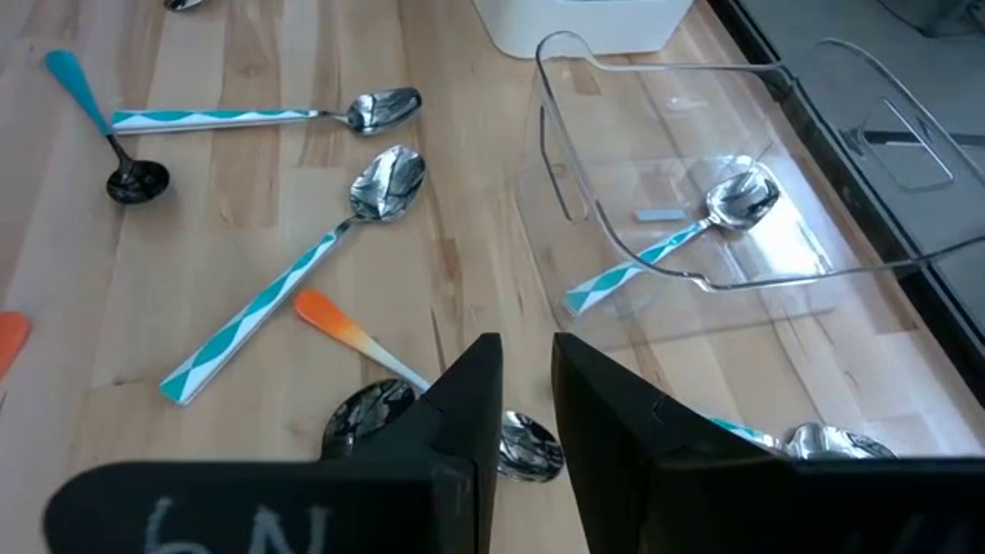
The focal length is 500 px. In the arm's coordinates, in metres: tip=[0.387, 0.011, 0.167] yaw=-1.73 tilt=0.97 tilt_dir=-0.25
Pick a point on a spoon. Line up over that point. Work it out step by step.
Spoon: pixel (388, 182)
Where the gripper would land: (465, 501)
Offset right in the image ~ -0.057 m
Offset up in the image ~ 0.181 m
Image right, in the arm's axes = (cos(yaw), sin(yaw)) = (cos(-1.73), sin(-1.73)) = (-0.159, -0.987)
Image up, in the arm's axes = (-sin(yaw), cos(yaw)) = (0.987, -0.159)
Move = offset right * image right + offset up * image up = -0.057 * (-0.159, -0.987) + 0.181 * (0.987, -0.159) = (0.188, 0.027) m
Target = tip + move = (0.387, 0.011) + (0.188, 0.027) = (0.575, 0.038) m
Length of the move = sqrt(0.188**2 + 0.027**2) = 0.190 m
Lined up already (within 0.02 m)? 0.190 >= 0.02, so no
